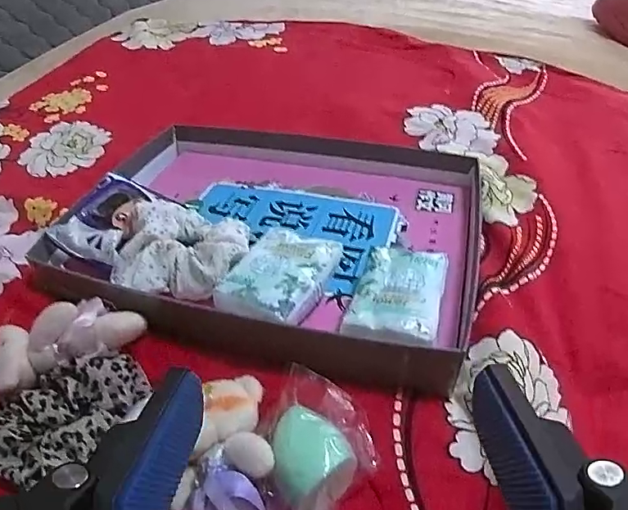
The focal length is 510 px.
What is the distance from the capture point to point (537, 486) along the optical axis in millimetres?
75

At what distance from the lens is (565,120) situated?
518mm

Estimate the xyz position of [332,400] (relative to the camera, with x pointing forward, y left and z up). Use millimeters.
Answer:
(238, -8, -71)

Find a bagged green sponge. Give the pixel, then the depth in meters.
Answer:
(314, 449), 0.217 meters

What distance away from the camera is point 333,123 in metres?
0.52

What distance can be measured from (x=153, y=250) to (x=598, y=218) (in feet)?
1.18

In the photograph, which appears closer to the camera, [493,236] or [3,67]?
[493,236]

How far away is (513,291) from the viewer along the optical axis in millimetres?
329

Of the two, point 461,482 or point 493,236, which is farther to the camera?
point 493,236

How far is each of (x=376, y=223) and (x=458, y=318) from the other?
0.388ft

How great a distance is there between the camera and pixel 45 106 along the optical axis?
0.56 metres

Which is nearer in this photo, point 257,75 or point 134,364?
point 134,364

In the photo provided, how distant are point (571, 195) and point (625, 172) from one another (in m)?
0.10

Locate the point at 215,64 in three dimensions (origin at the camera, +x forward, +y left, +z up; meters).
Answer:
(0.638, 0.135, 0.257)

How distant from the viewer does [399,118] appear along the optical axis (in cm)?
52.0

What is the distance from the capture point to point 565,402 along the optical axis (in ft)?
0.86

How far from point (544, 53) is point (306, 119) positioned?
484mm

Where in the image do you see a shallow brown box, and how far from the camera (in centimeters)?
(257, 326), 27.4 centimeters

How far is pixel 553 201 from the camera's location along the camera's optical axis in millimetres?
402

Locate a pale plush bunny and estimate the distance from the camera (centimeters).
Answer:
[60, 342], 25.6 centimeters

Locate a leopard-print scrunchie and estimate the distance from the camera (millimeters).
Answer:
(60, 420), 235 millimeters
